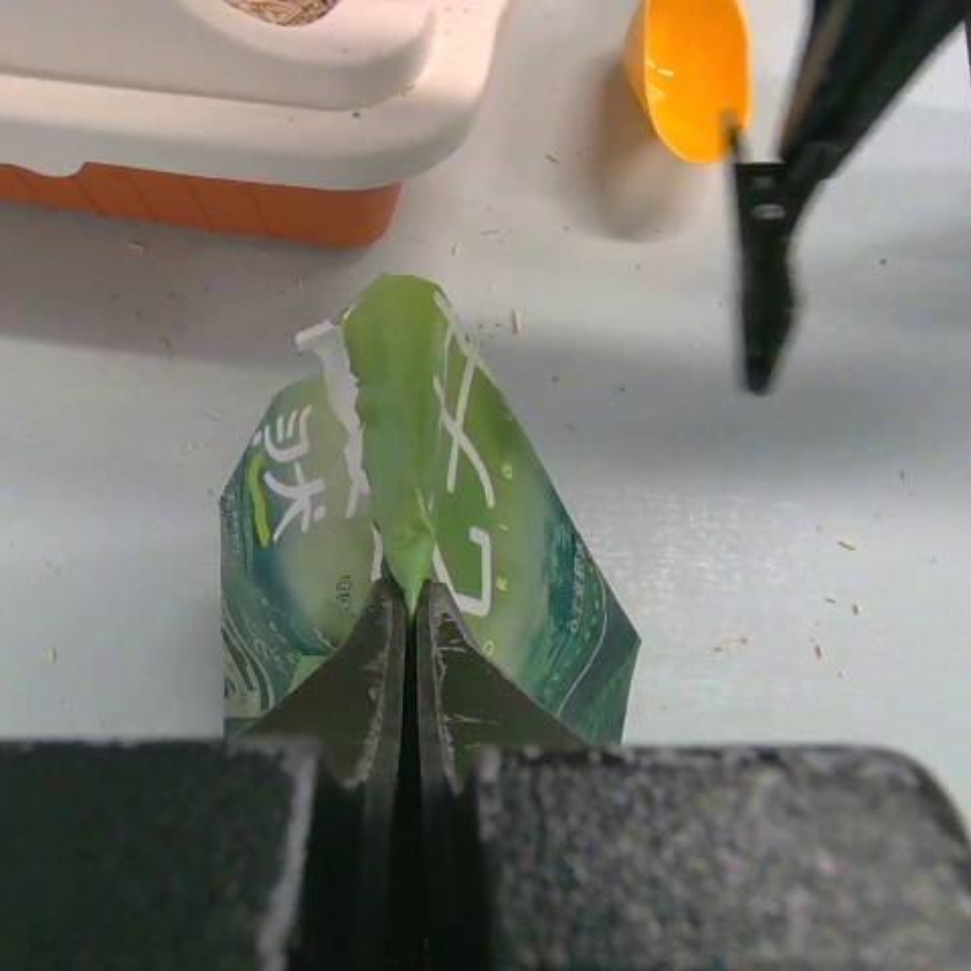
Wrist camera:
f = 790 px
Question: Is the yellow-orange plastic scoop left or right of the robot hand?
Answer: right

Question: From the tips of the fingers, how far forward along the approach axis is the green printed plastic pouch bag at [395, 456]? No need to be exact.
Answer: about 3 cm

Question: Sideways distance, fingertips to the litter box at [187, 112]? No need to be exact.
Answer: left: 8 cm

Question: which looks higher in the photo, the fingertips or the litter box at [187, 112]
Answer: the litter box at [187, 112]

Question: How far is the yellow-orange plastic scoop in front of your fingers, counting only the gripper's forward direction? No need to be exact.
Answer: about 31 cm

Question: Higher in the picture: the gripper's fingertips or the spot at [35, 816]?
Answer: the gripper's fingertips

